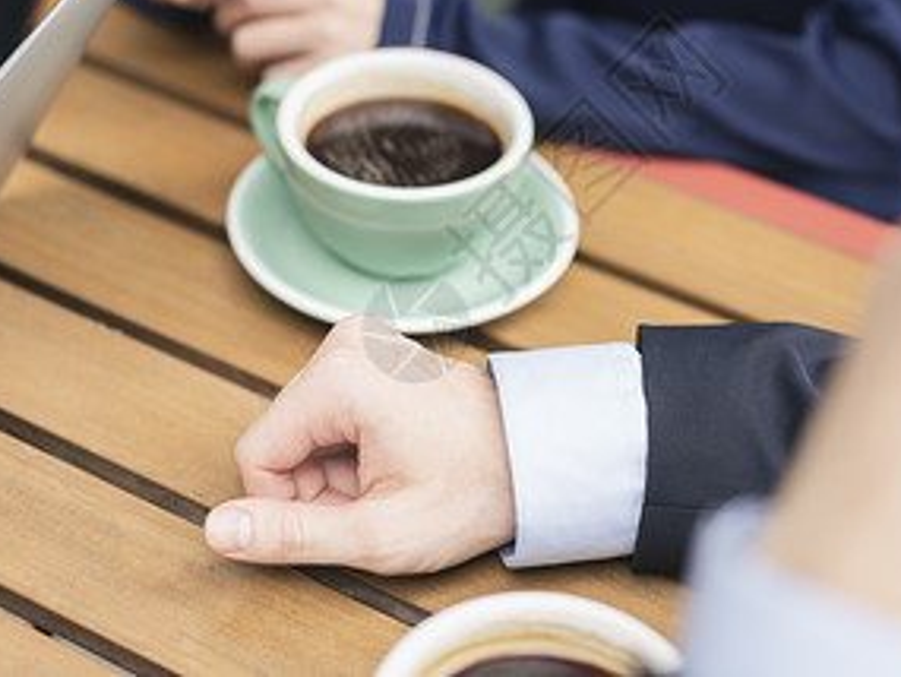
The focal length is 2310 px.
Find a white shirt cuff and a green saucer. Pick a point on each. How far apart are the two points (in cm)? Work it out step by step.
White shirt cuff: pixel (573, 450), depth ≈ 93.7 cm
Green saucer: pixel (409, 305), depth ≈ 102.8 cm
Offset in the image plane ≈ 9.1 cm
Depth offset = 102.8 - 93.7 = 9.1 cm
Straight-line distance = sqrt(offset in the image plane^2 + depth offset^2) = sqrt(9.1^2 + 9.1^2) = 12.9 cm
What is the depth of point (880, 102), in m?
1.23
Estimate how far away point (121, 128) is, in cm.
113.7
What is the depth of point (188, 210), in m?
1.08
